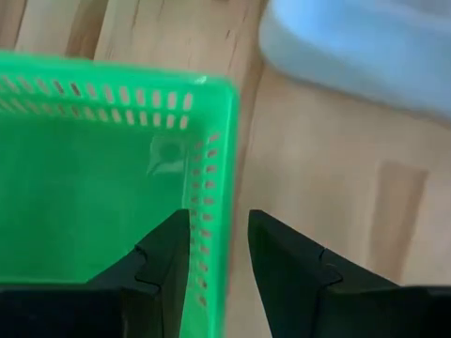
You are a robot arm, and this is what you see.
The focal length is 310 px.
Give the horizontal offset in the image from the fingertips to the whitish basket @ (x=382, y=47). Answer in centimeters.
=> For the whitish basket @ (x=382, y=47): 10.6 centimeters right.
How much up or down, in gripper terms, separates the jaws' aim from the whitish basket @ (x=382, y=47) (centimeters)?
=> Approximately 6.4 centimeters up.
How much approach distance remains between the fingertips and the whitish basket @ (x=382, y=47) (centimeters)?
=> 10.9 centimeters forward.
